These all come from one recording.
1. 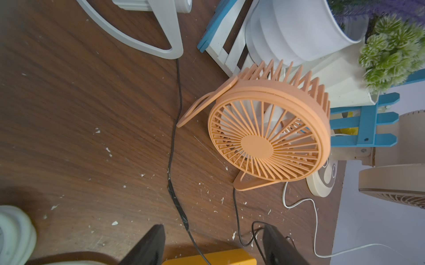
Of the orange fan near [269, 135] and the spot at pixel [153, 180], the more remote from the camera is the spot at pixel [153, 180].
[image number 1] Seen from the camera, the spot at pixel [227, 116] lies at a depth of 16 cm.
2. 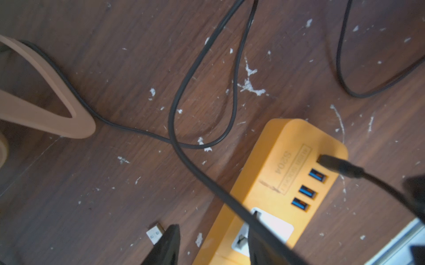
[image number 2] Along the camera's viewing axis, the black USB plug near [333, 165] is 9 cm out.
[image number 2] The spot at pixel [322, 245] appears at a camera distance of 15 cm.
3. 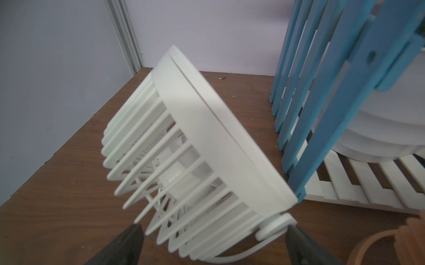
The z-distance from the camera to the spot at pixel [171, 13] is 36 cm.
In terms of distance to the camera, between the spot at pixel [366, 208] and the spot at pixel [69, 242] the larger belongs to the spot at pixel [366, 208].
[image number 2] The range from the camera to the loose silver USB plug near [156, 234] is 13 cm.
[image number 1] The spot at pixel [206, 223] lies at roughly 24 cm from the camera.
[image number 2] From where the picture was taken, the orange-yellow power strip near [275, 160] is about 10 cm away.
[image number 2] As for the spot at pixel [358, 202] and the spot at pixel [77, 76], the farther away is the spot at pixel [358, 202].
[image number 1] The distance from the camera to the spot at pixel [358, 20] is 18 cm.
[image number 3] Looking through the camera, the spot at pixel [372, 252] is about 15 cm away.
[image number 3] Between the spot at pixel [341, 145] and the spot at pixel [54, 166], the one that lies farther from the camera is the spot at pixel [54, 166].
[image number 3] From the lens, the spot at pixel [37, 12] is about 22 cm away.
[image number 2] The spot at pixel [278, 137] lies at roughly 10 cm from the camera.
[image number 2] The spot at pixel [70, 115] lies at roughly 12 cm from the camera.
